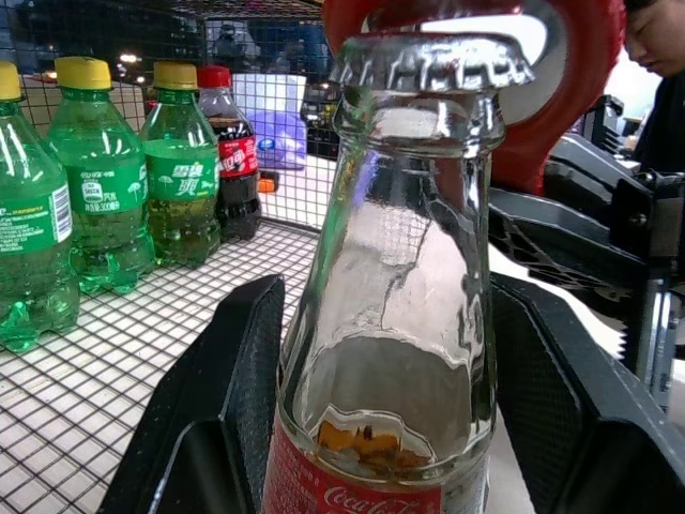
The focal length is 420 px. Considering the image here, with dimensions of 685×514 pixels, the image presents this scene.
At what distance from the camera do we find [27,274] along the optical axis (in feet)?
0.784

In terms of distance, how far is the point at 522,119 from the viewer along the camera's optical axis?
3.33 inches

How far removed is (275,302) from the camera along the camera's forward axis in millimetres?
94

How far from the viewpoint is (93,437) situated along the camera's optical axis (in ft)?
0.684

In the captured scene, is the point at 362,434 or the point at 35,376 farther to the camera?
the point at 35,376

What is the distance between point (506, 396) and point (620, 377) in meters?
0.025

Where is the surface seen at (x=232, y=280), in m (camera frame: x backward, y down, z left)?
(-0.361, 0.019, 0.095)

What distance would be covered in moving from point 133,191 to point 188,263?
9.0 cm

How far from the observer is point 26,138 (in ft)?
0.758

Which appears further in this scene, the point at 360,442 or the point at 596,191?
the point at 596,191

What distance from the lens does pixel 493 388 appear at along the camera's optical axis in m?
0.081

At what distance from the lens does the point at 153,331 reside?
0.287 meters

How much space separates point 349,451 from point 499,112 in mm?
68

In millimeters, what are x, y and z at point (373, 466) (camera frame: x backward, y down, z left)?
(-78, 39, -5)

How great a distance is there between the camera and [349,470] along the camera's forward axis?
7.9 cm

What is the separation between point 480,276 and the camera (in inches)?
2.94

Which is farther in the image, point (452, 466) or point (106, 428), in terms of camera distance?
point (106, 428)

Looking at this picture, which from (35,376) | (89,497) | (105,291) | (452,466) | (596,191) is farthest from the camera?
(105,291)

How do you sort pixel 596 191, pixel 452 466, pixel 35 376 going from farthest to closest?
pixel 35 376, pixel 596 191, pixel 452 466

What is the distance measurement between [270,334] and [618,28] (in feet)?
0.280

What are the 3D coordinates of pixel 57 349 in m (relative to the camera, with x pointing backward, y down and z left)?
(-0.261, 0.057, 0.180)

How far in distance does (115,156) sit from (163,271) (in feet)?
0.363
